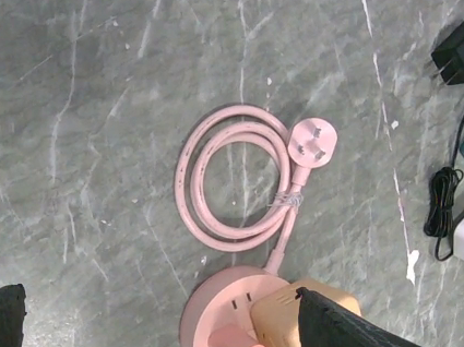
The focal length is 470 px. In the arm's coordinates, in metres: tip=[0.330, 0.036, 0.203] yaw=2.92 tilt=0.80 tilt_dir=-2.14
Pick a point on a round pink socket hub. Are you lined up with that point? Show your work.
Round pink socket hub: pixel (207, 330)
Spot straight below the gripper: (79, 226)
Error right in the image ≈ 0.089 m
Error up in the image ≈ -0.074 m
Image right, in the arm's axes = (cos(yaw), sin(yaw)) = (cos(2.92), sin(2.92)) = (-0.976, 0.220)
Image up, in the arm's axes = (-sin(yaw), cos(yaw)) = (-0.220, -0.976)
Move = error right × image right + error up × image up = 0.089 × (-0.976, 0.220) + (-0.074) × (-0.220, -0.976) = (-0.071, 0.092) m
Goal = tip + move = (0.330, 0.036) + (-0.071, 0.092) = (0.259, 0.128) m
Distance to move = √((-0.071)² + 0.092²) = 0.116 m
Lined up (within 0.02 m)? 0.116 ≥ 0.02, so no
